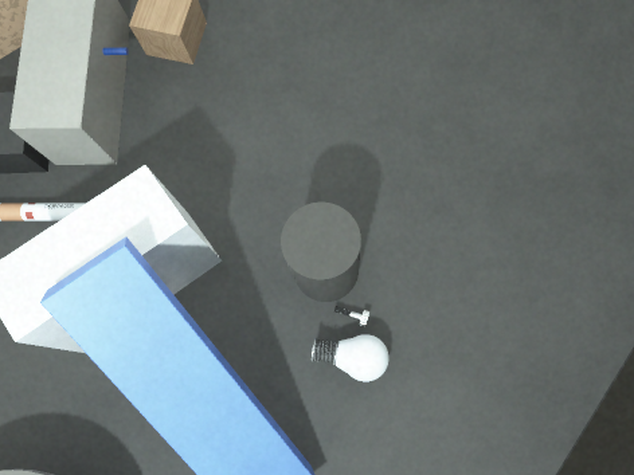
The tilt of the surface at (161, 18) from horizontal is 0 deg.
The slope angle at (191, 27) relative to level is 90 deg.
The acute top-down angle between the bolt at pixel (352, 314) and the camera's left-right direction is 19 deg.
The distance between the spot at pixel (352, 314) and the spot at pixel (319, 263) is 0.084 m.
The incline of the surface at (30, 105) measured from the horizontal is 0 deg.
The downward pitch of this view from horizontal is 75 deg.
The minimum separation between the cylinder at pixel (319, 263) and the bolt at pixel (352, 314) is 0.004 m.
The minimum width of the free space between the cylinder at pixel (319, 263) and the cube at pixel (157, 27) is 0.179 m.
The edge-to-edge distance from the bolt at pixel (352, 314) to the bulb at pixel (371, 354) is 0.008 m.
